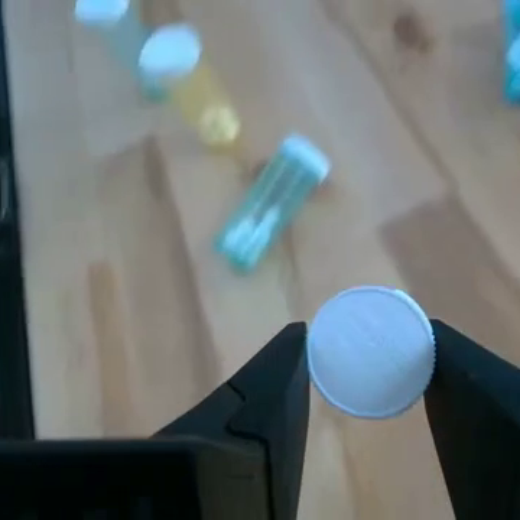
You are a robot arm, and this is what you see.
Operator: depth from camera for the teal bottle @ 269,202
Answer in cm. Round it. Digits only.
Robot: 22
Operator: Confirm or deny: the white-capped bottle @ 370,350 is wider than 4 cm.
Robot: no
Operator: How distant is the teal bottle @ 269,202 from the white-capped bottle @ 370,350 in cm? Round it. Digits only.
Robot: 14
